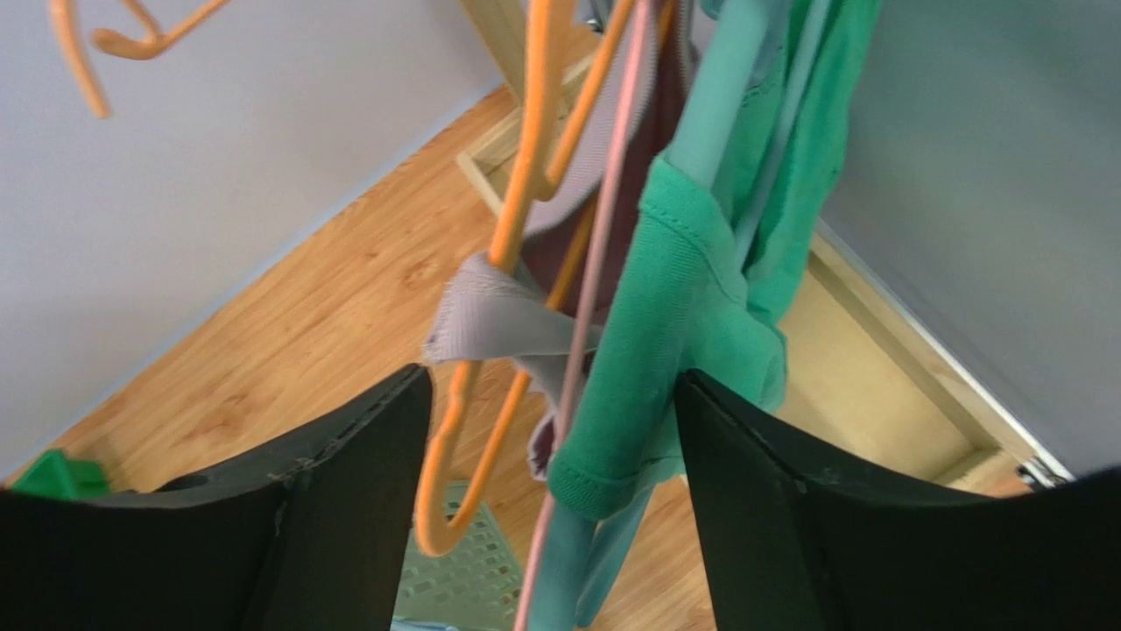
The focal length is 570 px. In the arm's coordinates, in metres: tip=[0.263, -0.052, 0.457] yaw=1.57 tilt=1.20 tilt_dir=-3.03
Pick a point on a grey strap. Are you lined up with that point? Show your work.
Grey strap: at (507, 322)
Going straight down, the gripper lands at: (684, 458)
Gap right in the image: about -0.012 m
Gap up in the image: about 0.017 m
Image right, in the arm's axes = (cos(yaw), sin(yaw)) = (cos(1.57), sin(1.57)) = (0.001, 1.000)
Image up, in the arm's axes = (-sin(yaw), cos(yaw)) = (-1.000, 0.001)
Move = gap right * image right + gap up * image up = -0.012 * (0.001, 1.000) + 0.017 * (-1.000, 0.001) = (-0.017, -0.012) m
New position = tip + move = (0.263, -0.052) + (-0.017, -0.012) = (0.246, -0.064) m
Length of the move = sqrt((-0.017)^2 + (-0.012)^2) = 0.021 m
Lined up (within 0.02 m)? 0.021 >= 0.02, so no
